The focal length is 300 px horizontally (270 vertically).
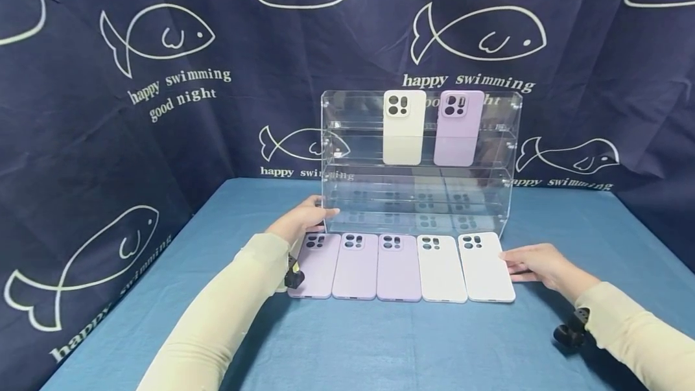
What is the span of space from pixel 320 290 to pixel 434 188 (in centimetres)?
38.7

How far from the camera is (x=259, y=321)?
0.51 m

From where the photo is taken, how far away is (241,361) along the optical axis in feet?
1.50

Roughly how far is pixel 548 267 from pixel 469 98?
32.9 centimetres

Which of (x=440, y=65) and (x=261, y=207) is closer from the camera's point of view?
(x=440, y=65)

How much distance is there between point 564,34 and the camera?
1.560ft

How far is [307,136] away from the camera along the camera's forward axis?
0.75 metres

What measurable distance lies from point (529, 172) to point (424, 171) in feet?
0.84

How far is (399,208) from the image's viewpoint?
27.01 inches

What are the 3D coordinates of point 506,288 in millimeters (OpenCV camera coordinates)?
(263, 170, 496)

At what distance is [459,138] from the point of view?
21.81 inches

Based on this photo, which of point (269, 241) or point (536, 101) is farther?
point (536, 101)

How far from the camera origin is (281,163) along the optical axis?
32.25 inches

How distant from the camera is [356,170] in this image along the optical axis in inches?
32.11

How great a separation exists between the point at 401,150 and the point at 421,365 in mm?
389

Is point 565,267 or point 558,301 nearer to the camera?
point 565,267

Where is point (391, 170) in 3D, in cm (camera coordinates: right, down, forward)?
(11.6, -7.4, 80.6)

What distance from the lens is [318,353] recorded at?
45.2cm

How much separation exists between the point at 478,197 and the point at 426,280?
0.876ft

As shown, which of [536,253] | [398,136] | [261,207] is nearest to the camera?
[536,253]

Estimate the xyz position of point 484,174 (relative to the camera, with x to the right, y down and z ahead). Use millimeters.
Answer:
(325, -56, 707)

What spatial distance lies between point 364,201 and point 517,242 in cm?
33.5

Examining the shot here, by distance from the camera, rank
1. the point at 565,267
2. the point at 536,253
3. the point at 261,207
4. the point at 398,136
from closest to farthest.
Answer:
the point at 565,267 → the point at 536,253 → the point at 398,136 → the point at 261,207
